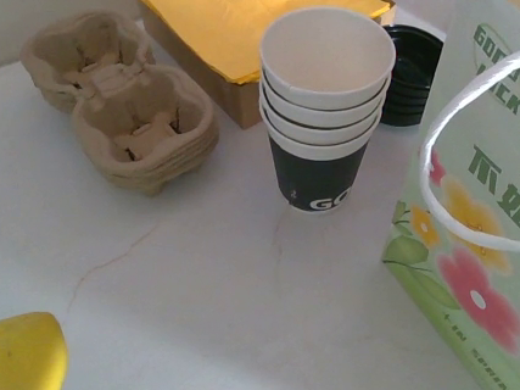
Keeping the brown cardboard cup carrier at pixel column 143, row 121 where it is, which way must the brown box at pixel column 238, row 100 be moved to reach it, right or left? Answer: left
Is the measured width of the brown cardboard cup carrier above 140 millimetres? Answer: no
